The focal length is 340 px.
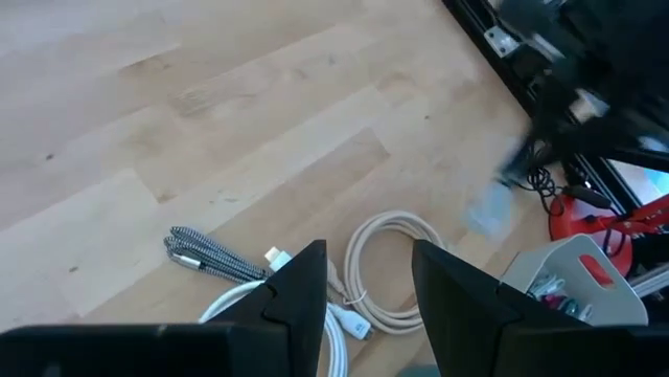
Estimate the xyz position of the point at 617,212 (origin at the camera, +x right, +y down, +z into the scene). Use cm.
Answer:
(41.7, 3.0, 49.9)

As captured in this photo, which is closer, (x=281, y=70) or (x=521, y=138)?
(x=281, y=70)

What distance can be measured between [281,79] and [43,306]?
1.022 ft

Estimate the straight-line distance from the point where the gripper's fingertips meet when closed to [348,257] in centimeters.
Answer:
25.8

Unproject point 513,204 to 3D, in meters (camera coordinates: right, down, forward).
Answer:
(0.259, 0.019, 0.494)

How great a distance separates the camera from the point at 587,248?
41.4 centimetres

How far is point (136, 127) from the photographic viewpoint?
1.068 feet

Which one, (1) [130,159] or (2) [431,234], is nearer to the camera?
(1) [130,159]

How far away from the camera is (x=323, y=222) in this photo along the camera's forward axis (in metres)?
0.371

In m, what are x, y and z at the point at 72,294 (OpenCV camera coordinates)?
(-0.213, 0.083, 0.269)

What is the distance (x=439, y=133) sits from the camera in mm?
478

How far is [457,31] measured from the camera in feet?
1.850

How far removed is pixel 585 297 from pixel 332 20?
506 millimetres

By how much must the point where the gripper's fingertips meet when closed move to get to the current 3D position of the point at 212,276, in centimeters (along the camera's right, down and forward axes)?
(-12.5, 6.0, 20.3)

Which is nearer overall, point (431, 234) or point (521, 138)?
point (431, 234)

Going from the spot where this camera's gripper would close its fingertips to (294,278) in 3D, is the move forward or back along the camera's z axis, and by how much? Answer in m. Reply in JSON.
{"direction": "back", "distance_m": 0.032}

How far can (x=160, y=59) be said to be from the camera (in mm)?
354

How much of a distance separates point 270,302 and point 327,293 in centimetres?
29.3

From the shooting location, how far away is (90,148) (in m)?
0.305

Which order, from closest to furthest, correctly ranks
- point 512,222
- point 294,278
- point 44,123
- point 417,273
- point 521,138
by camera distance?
point 294,278, point 417,273, point 44,123, point 512,222, point 521,138

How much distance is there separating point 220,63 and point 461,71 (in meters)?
0.369

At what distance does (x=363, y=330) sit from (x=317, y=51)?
0.339 meters

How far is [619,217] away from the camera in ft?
1.516

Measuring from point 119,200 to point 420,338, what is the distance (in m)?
0.335

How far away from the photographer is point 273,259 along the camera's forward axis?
1.092ft

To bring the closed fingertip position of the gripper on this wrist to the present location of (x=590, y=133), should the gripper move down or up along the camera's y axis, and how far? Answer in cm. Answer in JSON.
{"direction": "up", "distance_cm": 6.0}

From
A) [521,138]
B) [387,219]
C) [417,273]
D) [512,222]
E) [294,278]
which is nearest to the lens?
[294,278]
